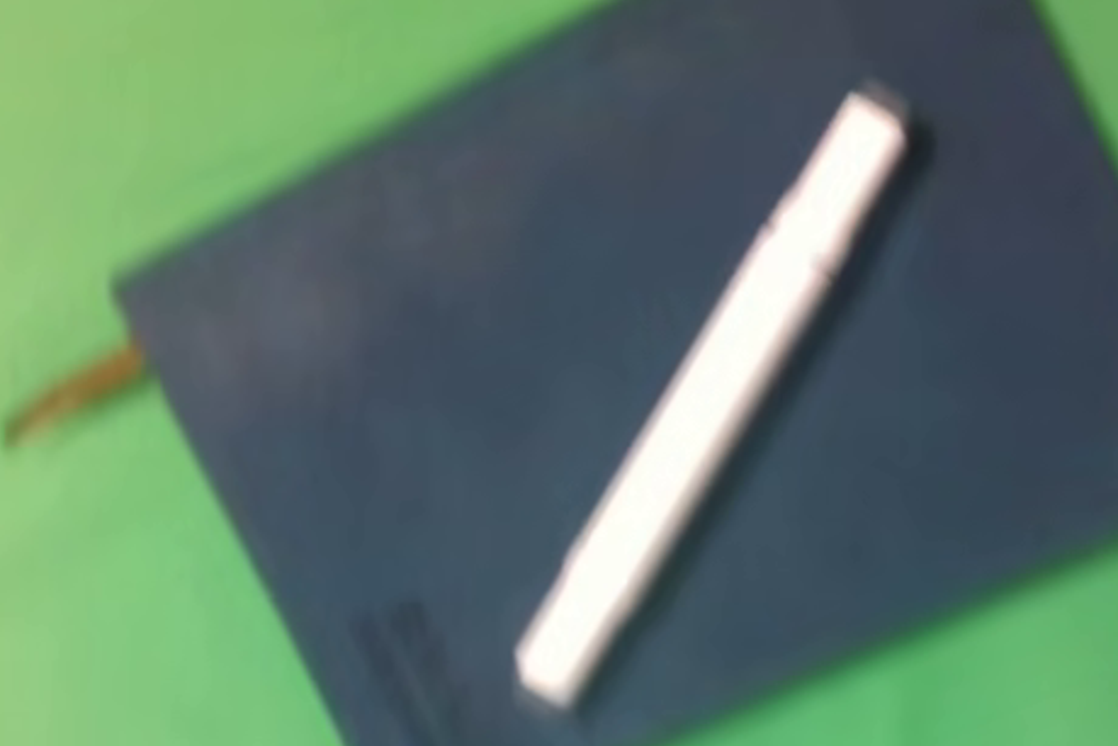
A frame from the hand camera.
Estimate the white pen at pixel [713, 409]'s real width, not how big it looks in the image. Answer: 2.0 cm
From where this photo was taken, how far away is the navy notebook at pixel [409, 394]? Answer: 34.4 cm
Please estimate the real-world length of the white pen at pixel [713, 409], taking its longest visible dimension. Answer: 15.1 cm
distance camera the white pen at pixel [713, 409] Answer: 32.1 cm
